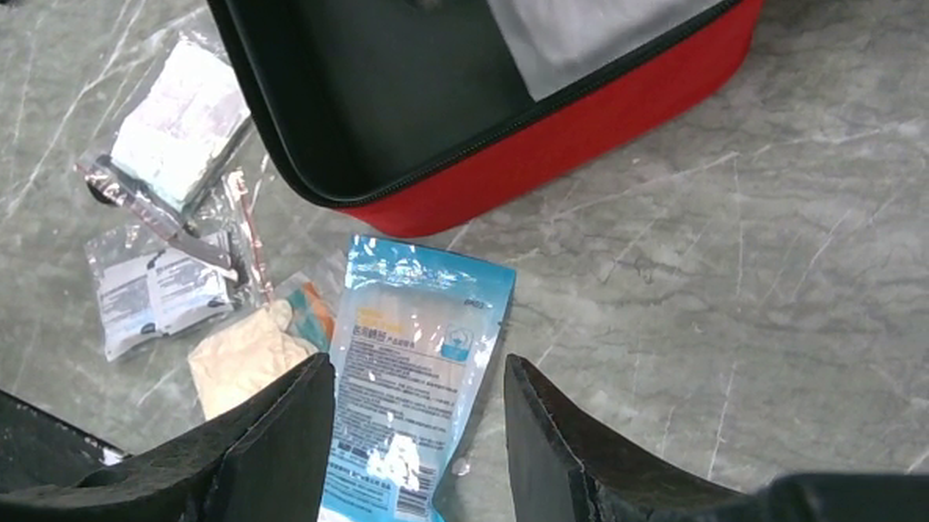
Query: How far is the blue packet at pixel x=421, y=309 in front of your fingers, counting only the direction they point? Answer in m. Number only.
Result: 0.122
